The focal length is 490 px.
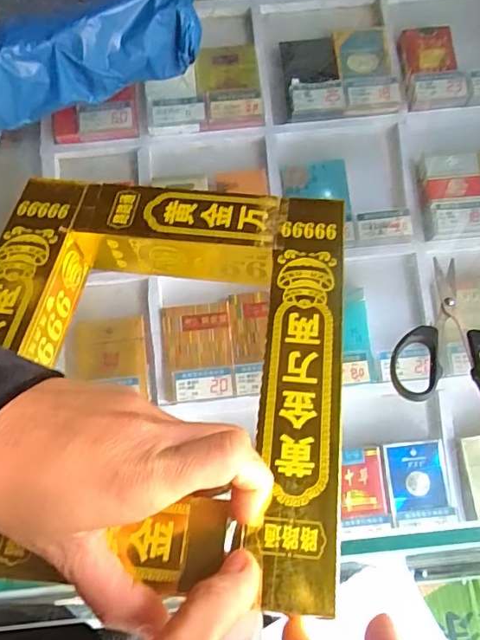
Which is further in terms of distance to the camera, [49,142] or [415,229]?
[49,142]

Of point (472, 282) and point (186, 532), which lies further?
point (472, 282)

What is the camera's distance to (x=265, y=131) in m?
0.503

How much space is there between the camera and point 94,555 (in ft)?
0.656

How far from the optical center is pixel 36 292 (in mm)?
292

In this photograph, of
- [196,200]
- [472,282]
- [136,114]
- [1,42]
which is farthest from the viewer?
[136,114]

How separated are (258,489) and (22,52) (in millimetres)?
373

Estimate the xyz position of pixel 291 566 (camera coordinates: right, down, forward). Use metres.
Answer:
(0.022, 0.108, 0.209)

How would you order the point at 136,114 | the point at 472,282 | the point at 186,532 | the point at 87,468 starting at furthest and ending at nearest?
the point at 136,114 → the point at 472,282 → the point at 186,532 → the point at 87,468

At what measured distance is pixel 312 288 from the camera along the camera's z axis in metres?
0.279

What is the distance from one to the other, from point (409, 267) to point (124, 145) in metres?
0.316

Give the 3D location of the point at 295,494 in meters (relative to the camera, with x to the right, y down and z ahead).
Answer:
(0.026, 0.082, 0.224)

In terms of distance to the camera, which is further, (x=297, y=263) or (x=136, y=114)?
(x=136, y=114)

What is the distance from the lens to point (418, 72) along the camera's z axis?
48.3cm

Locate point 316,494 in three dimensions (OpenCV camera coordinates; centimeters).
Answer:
(3.6, 8.2, 22.4)

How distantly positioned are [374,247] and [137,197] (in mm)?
251

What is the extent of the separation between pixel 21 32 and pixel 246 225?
24.5 centimetres

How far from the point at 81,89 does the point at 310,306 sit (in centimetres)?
29.5

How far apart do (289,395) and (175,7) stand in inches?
13.04

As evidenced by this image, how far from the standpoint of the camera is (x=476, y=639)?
40.7 centimetres

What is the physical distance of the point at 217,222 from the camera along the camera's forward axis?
31.0 centimetres

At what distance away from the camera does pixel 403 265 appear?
1.589ft

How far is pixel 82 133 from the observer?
0.509m
